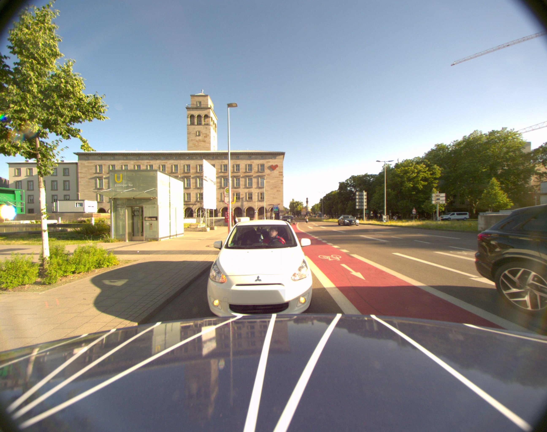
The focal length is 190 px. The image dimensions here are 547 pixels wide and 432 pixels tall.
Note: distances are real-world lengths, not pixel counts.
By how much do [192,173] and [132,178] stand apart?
4809 centimetres

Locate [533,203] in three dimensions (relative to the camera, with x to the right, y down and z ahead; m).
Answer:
(70.22, -3.95, 52.18)

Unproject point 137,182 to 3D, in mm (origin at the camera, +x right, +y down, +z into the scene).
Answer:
(-7993, -2051, 11233)

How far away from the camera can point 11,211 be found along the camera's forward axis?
44501 millimetres

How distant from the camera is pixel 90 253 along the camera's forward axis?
5.92 metres

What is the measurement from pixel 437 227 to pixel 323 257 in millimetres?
14641

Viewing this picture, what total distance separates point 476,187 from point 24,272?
74432 millimetres

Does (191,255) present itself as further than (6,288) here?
Yes

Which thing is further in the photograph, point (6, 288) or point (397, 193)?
point (397, 193)

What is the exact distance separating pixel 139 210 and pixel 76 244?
3.64 m

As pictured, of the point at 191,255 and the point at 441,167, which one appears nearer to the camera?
the point at 191,255

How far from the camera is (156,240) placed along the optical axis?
11333mm

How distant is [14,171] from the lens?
58.0 meters

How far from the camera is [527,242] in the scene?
2838 mm

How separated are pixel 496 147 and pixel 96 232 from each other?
85.4m

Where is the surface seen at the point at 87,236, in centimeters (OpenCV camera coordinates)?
(-1317, 130, 1354)

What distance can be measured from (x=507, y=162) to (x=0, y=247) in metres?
94.7

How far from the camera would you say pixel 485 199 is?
27131 millimetres

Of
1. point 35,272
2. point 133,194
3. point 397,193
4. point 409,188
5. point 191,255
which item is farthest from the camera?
point 397,193

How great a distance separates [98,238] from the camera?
1331cm

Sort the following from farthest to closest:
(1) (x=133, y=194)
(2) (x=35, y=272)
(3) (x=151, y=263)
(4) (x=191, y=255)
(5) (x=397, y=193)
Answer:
1. (5) (x=397, y=193)
2. (1) (x=133, y=194)
3. (4) (x=191, y=255)
4. (3) (x=151, y=263)
5. (2) (x=35, y=272)

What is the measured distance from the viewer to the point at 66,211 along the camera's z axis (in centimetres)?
4422

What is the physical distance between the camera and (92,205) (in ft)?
151
